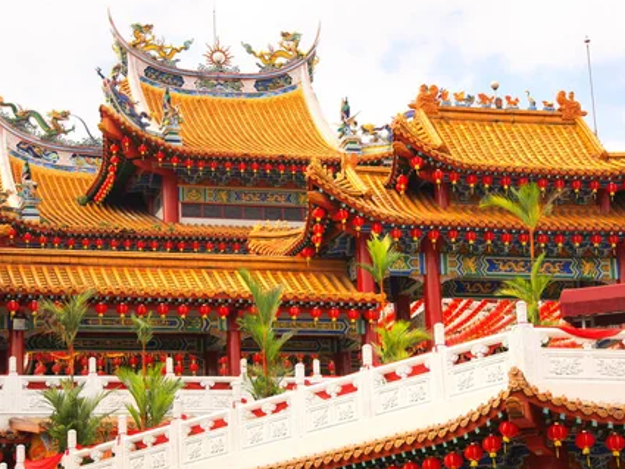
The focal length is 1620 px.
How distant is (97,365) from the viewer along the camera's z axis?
31.7 m

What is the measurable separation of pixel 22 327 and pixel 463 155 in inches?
393

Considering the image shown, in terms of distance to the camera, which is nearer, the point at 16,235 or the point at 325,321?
the point at 325,321

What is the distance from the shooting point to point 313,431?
20.6 meters

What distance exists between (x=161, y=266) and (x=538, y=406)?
14780mm

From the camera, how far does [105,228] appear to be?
125 ft

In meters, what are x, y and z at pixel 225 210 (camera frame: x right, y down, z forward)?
(-2.13, -0.58, 39.61)

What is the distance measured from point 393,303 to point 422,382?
1385 centimetres

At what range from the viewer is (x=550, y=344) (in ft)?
68.0

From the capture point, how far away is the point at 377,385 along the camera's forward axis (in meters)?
19.9

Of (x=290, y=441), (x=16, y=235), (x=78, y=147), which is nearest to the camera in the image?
(x=290, y=441)

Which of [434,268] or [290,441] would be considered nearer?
[290,441]

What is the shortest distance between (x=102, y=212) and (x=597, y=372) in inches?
931

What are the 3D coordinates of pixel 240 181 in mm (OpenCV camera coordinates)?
(-1784, -1311, 40006)

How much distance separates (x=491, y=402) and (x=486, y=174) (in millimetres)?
15256

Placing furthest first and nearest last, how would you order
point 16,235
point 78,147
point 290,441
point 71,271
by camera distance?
point 78,147
point 16,235
point 71,271
point 290,441

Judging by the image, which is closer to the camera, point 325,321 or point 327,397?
point 327,397

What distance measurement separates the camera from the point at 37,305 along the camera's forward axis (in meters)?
28.7

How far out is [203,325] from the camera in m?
30.6

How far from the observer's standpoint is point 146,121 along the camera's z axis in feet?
131

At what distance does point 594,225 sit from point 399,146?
4224mm

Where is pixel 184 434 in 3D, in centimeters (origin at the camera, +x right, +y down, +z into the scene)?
(-176, 275, 2224)

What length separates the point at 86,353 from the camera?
3146 cm
